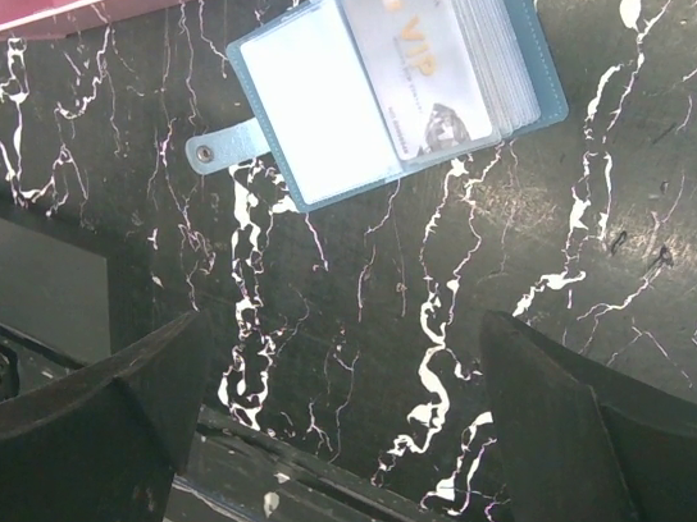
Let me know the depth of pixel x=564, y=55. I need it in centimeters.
25.6
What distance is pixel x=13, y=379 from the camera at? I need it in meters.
0.533
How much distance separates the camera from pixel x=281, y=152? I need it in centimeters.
32.0
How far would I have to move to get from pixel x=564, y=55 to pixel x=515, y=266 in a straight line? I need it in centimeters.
11.1
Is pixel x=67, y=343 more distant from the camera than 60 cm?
no
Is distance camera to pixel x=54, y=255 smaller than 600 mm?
yes
